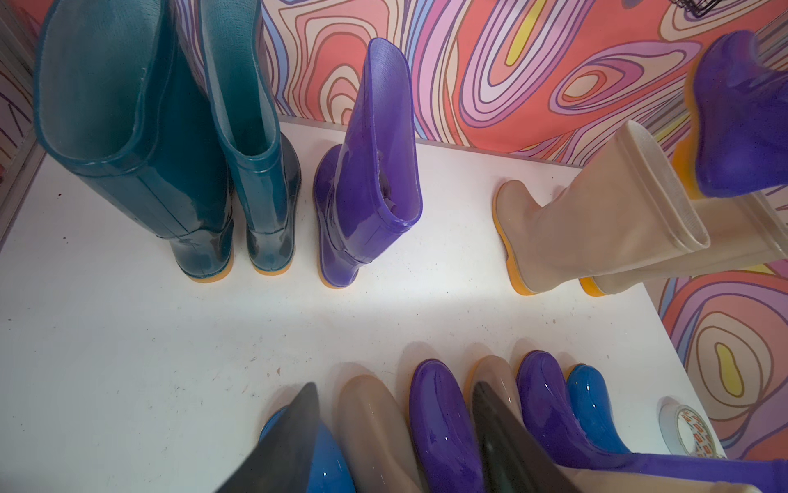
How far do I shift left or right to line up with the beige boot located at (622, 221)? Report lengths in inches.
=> 11.3 to the right
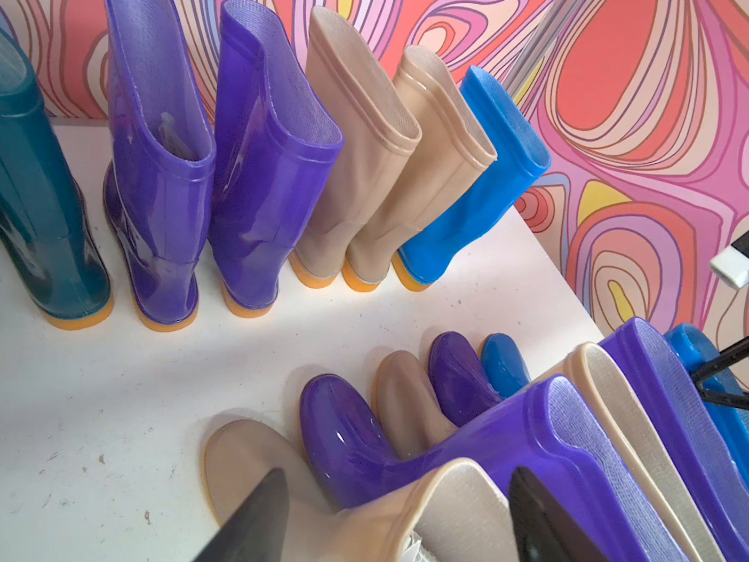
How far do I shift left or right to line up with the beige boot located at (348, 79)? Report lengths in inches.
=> 1.7 to the left
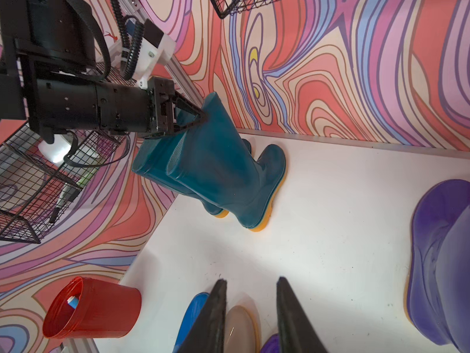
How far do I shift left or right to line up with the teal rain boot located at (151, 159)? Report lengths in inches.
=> 7.2 to the left
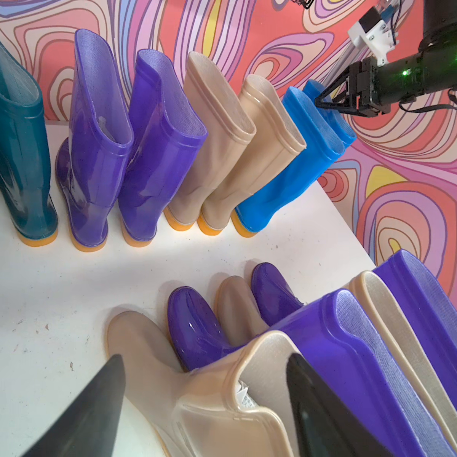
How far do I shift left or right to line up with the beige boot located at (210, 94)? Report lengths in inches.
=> 0.3 to the right
